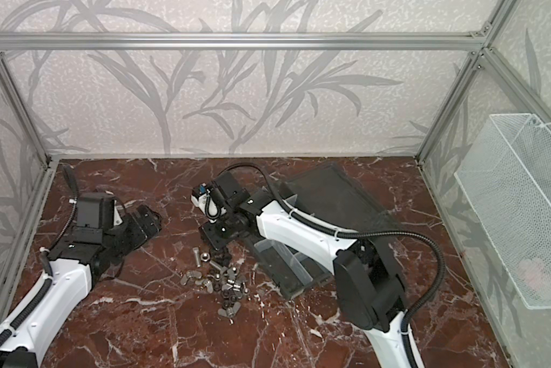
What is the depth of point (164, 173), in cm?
120.3
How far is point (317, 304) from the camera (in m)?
0.935
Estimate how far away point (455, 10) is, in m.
0.934
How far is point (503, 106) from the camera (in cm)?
94.5
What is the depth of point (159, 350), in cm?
86.7
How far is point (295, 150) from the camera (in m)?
1.278
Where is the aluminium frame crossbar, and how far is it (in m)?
(21, 39), 0.962 m
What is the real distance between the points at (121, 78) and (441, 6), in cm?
80.6
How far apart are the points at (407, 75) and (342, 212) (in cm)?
41.0
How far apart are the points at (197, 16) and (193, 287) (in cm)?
64.7
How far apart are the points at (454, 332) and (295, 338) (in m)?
0.362
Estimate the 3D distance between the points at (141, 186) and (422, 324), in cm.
80.6
